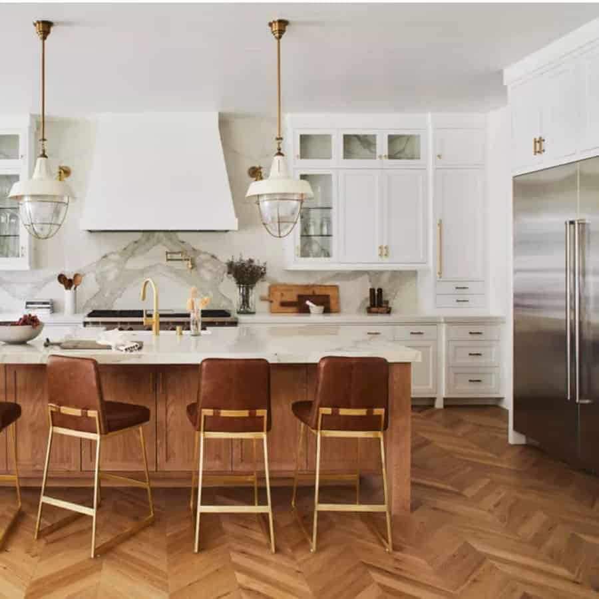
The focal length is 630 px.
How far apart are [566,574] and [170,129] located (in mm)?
4778

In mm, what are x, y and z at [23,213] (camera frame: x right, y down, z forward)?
(-1560, -487, 3549)

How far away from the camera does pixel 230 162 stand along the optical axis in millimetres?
6281

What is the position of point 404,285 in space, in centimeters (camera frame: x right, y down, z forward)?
(107, -15, 643)

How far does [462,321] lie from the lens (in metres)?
5.84

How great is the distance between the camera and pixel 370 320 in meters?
5.82

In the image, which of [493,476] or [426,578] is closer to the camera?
[426,578]

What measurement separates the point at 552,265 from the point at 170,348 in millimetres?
2597

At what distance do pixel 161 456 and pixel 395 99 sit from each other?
372 centimetres

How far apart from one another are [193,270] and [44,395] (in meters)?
2.98

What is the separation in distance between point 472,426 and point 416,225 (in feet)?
6.47

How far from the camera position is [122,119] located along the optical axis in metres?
5.84

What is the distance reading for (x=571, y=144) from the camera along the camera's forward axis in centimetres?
407

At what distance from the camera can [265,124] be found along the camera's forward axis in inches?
247

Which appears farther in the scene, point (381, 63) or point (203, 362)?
point (381, 63)

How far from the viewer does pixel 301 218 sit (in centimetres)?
601

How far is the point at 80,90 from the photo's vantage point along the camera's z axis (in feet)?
17.1

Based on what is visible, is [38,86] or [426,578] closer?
[426,578]

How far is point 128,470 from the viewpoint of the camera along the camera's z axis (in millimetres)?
3514

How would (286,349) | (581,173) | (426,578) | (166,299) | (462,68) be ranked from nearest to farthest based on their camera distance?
(426,578) → (286,349) → (581,173) → (462,68) → (166,299)

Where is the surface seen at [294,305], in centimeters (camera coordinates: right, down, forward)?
(-5, 6, 627)

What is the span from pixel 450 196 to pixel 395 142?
0.74m

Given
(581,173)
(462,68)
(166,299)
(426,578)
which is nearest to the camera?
(426,578)
